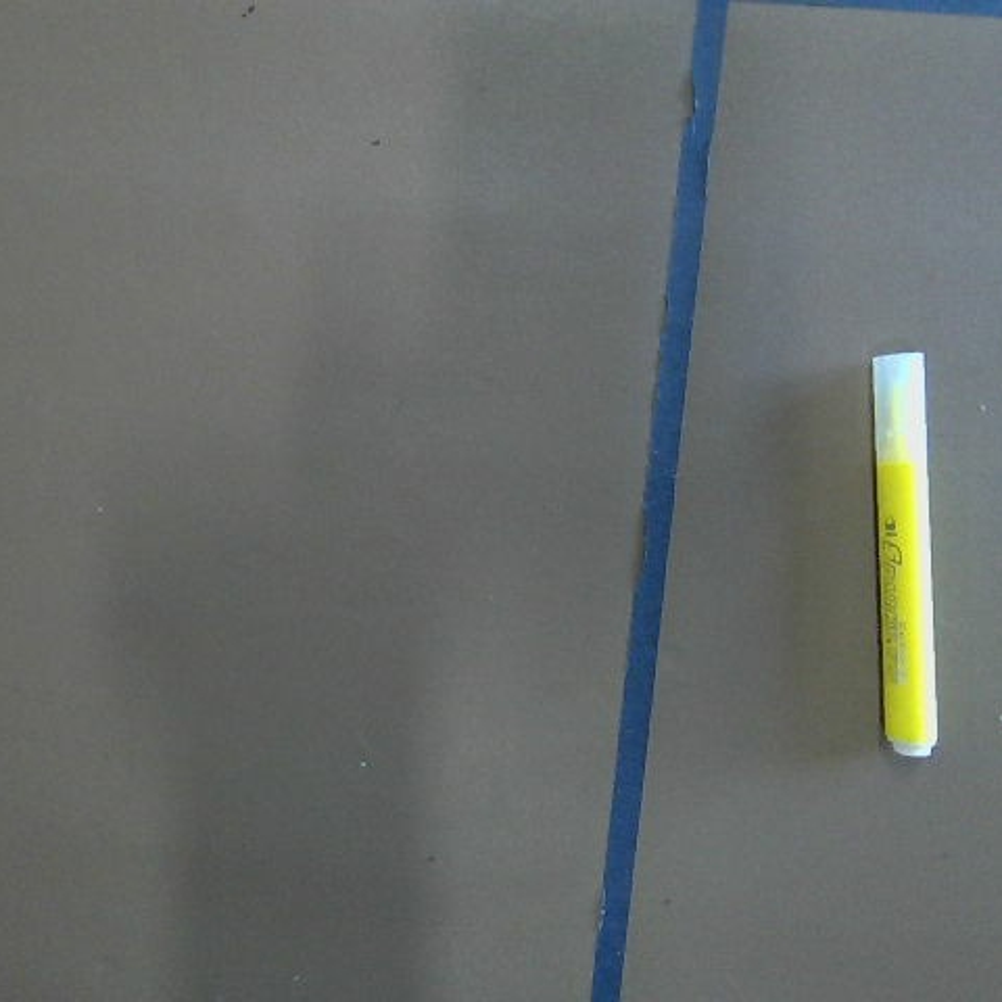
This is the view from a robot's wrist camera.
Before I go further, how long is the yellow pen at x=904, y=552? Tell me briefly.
Somewhere around 13.3 cm.
